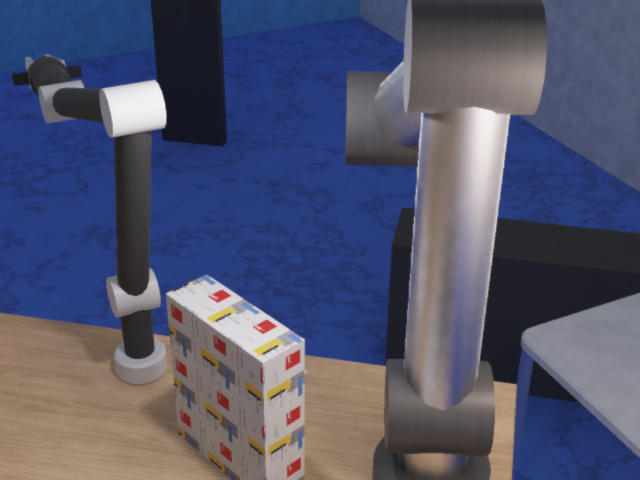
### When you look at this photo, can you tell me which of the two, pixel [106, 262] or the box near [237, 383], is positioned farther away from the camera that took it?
pixel [106, 262]

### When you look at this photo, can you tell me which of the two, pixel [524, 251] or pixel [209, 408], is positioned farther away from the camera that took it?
pixel [524, 251]

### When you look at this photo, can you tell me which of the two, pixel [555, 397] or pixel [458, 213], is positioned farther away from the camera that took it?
pixel [555, 397]

